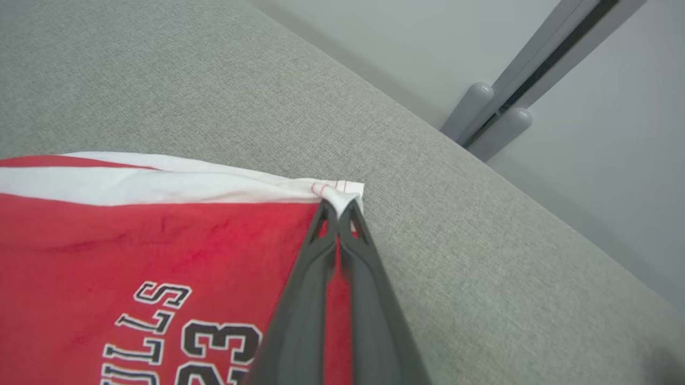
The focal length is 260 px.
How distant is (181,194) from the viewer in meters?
0.147

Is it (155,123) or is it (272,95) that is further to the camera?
(272,95)

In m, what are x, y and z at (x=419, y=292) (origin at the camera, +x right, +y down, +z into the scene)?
(0.050, 0.066, 0.167)

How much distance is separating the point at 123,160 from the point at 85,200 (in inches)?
1.44

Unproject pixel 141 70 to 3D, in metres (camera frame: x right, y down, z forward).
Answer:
(-0.156, -0.093, 0.201)

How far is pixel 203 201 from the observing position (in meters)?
0.150

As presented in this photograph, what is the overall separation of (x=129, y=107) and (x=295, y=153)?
0.122m

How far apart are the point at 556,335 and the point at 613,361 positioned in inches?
1.81

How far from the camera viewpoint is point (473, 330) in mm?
163

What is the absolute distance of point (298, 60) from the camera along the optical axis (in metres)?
0.242

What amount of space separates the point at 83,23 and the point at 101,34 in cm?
2.4

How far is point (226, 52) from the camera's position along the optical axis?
0.228 metres

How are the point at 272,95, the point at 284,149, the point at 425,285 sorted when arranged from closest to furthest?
1. the point at 425,285
2. the point at 284,149
3. the point at 272,95

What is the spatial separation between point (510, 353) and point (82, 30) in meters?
0.406

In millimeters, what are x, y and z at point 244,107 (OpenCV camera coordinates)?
(-74, -63, 203)

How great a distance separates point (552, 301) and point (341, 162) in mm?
183

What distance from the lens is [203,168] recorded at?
17.1 cm

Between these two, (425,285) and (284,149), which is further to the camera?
(284,149)

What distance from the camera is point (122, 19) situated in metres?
0.222

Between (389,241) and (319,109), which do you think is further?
(319,109)

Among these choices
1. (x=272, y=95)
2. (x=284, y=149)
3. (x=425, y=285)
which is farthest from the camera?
(x=272, y=95)

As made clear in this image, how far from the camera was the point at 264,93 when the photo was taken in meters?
0.214

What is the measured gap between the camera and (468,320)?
0.543 ft
